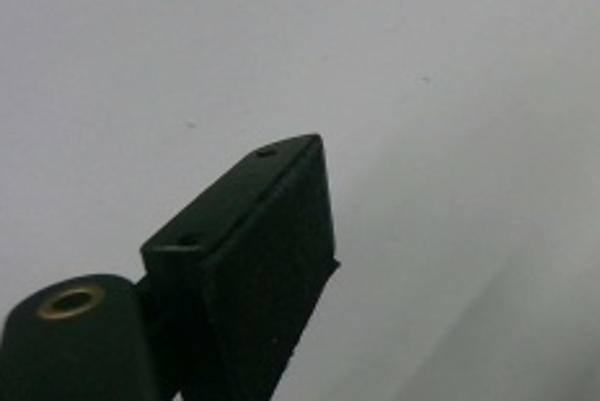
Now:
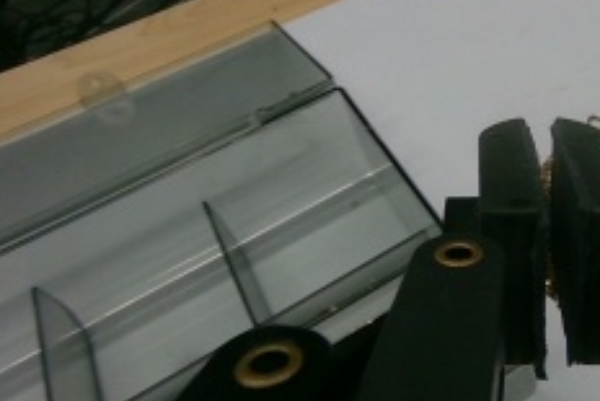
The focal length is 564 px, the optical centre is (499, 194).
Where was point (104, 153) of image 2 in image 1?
out of view
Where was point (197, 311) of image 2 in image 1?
out of view
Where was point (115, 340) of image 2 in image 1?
out of view
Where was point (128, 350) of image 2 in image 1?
out of view
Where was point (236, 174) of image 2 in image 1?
out of view
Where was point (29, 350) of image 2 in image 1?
out of view
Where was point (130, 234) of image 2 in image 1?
out of view
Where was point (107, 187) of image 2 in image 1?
out of view
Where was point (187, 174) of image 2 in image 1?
out of view
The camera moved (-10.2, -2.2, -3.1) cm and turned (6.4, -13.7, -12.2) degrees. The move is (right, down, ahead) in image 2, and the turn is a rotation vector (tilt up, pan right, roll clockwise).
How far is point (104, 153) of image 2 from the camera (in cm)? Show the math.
Match in image 1: out of view, so can't triangulate
Depth ≈ 25.3 cm
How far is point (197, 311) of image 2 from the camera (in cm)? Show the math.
Match in image 1: out of view, so can't triangulate
Depth ≈ 20.6 cm
